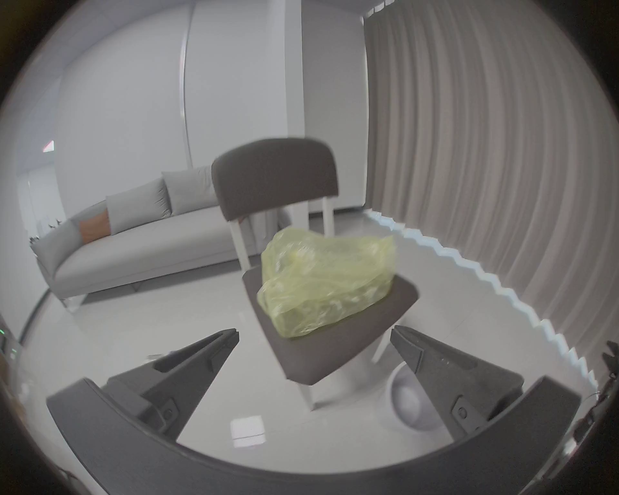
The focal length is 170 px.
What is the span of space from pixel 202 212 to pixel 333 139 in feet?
5.131

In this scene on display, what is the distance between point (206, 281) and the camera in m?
1.108

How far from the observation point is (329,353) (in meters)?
0.267

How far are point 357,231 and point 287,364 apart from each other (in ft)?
5.241

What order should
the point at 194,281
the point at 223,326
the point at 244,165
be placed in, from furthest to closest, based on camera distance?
the point at 194,281 → the point at 223,326 → the point at 244,165

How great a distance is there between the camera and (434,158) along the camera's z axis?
116.1 centimetres

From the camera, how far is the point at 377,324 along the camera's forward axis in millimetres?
309

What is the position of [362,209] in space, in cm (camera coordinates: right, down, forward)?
(74.6, -55.5, 227.9)

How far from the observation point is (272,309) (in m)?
0.278

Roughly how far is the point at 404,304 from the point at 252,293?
0.379 metres

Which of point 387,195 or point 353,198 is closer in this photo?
point 387,195

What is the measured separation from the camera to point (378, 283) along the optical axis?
343 millimetres

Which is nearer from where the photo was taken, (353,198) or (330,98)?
(330,98)

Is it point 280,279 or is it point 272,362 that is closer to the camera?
point 280,279

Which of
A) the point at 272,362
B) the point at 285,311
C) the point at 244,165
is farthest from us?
the point at 272,362

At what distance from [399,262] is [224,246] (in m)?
1.274

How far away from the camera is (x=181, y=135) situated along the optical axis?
115.0cm

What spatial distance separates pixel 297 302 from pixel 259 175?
1.114 ft

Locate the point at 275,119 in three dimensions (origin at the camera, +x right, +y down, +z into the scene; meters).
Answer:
(-0.255, -0.960, 1.031)

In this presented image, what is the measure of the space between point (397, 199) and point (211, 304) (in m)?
1.992

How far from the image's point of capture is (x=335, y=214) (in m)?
2.141

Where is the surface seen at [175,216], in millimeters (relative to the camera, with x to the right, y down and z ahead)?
(-1182, -283, 1201)

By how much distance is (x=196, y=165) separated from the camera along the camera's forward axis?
133.7cm
